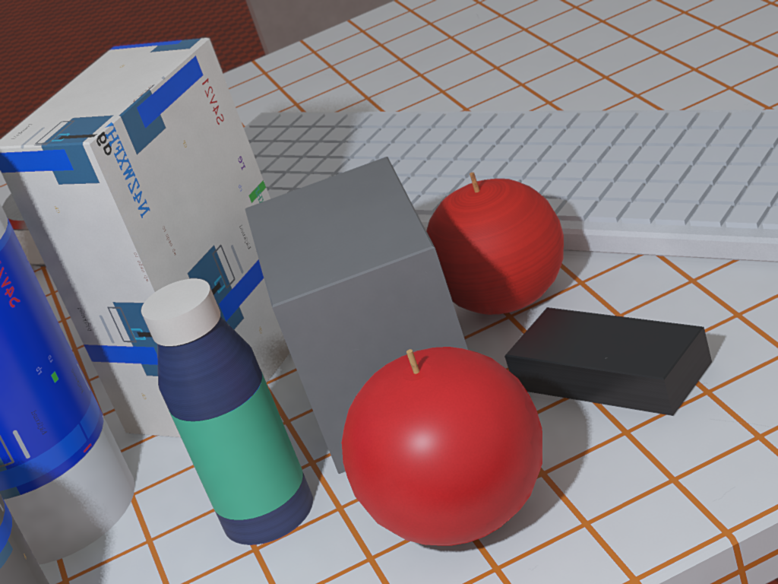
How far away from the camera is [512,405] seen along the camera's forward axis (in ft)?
1.977

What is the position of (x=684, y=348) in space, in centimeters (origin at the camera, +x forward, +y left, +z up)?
(66.4, -12.9, -2.5)

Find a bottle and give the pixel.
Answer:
[226,416]

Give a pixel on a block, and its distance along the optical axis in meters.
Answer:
[611,360], 0.673 meters

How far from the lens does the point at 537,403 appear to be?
2.291 feet

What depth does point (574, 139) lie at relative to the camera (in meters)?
0.872

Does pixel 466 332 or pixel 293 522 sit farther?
pixel 466 332

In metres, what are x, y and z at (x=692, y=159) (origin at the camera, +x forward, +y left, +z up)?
(0.812, -0.162, 0.071)

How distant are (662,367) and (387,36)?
54.7 centimetres

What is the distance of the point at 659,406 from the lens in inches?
26.05

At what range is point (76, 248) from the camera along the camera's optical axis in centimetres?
71.1

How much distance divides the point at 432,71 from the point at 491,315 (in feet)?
1.094

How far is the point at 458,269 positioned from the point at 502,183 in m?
0.050

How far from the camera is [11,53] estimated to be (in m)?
3.844

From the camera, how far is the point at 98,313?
733mm

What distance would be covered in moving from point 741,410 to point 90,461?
0.293m

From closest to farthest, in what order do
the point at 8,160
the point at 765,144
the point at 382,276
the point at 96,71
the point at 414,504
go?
1. the point at 414,504
2. the point at 382,276
3. the point at 8,160
4. the point at 96,71
5. the point at 765,144

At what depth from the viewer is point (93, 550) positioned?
2.310 ft

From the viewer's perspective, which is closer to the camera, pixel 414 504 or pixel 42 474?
pixel 414 504
